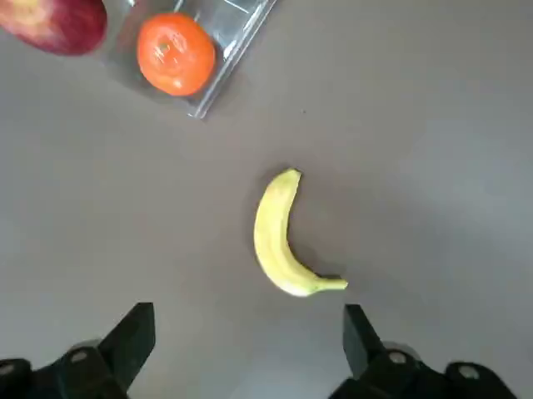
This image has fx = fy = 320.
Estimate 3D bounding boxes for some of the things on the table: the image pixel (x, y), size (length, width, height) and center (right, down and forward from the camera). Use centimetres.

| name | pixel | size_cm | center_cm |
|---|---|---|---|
| yellow banana | [276, 258] | [17.1, 8.8, 2.6] | [3.0, 5.4, 41.4] |

